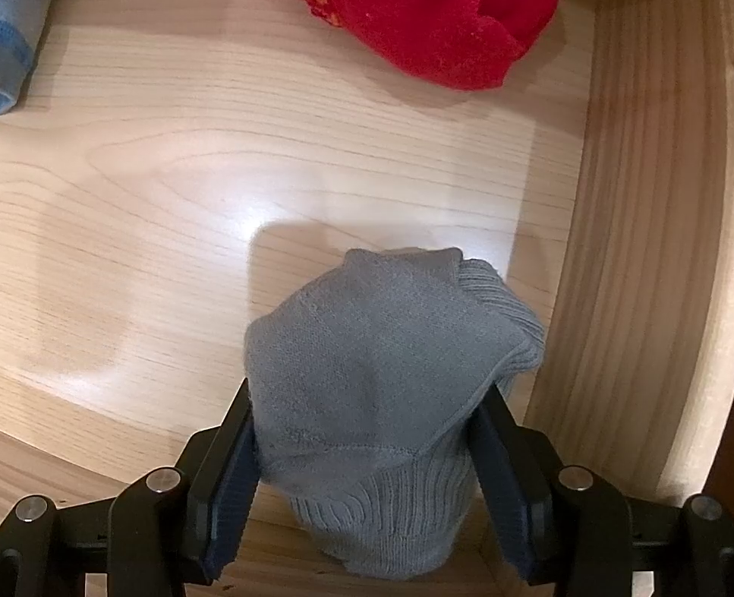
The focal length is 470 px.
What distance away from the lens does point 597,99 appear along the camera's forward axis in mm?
124

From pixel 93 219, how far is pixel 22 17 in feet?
0.238

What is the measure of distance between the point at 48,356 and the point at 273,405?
84 millimetres

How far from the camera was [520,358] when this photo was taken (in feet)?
0.328

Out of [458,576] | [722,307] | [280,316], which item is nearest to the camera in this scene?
[722,307]

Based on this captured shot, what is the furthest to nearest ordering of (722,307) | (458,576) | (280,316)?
(458,576) → (280,316) → (722,307)

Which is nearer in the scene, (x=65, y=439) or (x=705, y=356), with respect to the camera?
(x=705, y=356)

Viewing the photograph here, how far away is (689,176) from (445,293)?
6.1cm

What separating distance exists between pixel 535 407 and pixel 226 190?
111 millimetres

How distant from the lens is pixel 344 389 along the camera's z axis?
94 millimetres

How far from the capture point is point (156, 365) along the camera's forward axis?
0.125 meters

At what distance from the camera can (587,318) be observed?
11.7 centimetres

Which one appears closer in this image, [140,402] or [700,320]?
[700,320]

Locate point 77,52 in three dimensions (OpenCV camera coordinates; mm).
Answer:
(-92, -75, 111)

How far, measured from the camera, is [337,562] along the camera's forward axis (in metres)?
0.131

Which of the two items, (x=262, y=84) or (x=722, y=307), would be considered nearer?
(x=722, y=307)

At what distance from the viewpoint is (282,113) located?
4.74 inches

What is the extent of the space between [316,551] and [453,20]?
0.153m

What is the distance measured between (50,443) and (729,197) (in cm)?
19.7

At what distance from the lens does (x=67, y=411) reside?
0.124 metres

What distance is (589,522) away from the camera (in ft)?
0.206

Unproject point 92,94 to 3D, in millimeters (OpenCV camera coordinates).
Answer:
(-83, -60, 113)

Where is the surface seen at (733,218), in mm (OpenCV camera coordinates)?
(70, -14, 69)
